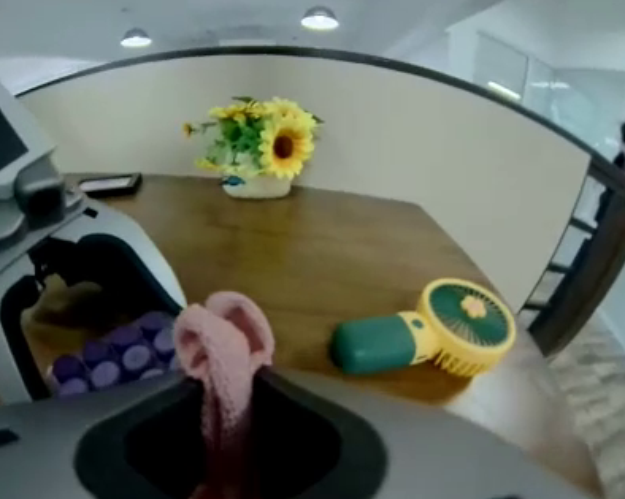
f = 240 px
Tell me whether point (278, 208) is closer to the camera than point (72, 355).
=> no
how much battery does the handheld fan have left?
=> Can't tell from a photo.
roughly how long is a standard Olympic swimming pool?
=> An Olympic pool is 50 meters long.
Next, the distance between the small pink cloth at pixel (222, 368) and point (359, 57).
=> 52.6 centimeters
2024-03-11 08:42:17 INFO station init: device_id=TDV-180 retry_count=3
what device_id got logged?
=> TDV-180
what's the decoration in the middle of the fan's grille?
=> It's a yellow flower-shaped piece.
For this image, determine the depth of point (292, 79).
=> 40.2 centimeters
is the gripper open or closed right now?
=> It looks closed, pinching the item between its jaws.
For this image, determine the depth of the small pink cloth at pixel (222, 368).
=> 8.5 centimeters
